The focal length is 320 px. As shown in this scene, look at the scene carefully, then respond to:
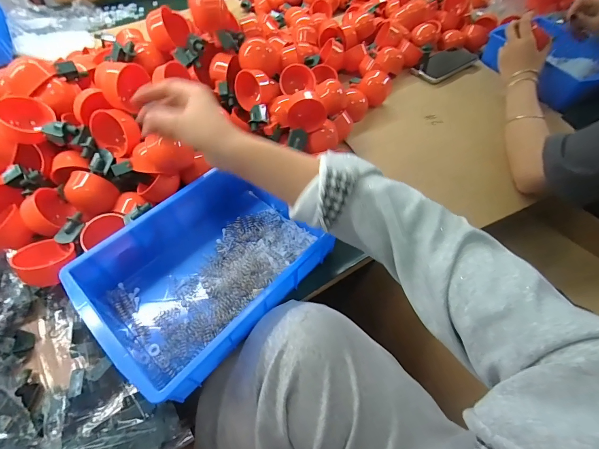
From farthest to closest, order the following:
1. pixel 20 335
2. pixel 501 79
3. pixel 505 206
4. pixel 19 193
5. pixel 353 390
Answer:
pixel 501 79
pixel 505 206
pixel 19 193
pixel 20 335
pixel 353 390

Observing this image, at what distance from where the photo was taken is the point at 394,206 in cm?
31.1

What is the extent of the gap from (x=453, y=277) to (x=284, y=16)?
3.192 feet

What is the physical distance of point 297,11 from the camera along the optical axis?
37.03 inches

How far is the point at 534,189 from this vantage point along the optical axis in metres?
0.526

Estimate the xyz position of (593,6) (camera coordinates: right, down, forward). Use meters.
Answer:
(0.634, -0.471, 0.685)

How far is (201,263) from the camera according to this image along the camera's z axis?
1.515ft

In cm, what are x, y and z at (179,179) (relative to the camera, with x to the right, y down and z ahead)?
(-18.1, -6.8, 47.7)

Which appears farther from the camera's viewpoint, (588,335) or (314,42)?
(314,42)

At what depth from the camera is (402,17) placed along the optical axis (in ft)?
2.637

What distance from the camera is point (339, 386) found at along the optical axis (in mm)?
339

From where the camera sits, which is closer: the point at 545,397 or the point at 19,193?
the point at 545,397

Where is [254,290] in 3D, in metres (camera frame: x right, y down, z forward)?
(-0.059, 0.086, 0.414)

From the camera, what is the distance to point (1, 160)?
44.3 cm

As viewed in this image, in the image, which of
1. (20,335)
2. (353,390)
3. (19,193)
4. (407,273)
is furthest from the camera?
(19,193)

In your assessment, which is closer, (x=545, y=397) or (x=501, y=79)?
(x=545, y=397)

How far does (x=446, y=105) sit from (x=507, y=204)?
25.9 cm

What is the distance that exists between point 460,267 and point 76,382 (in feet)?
1.373

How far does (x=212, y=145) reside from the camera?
0.317 metres

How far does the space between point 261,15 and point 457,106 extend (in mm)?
635

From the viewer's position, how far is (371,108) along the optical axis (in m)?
0.643

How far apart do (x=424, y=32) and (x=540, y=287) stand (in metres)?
0.757

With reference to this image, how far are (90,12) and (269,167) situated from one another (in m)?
1.019
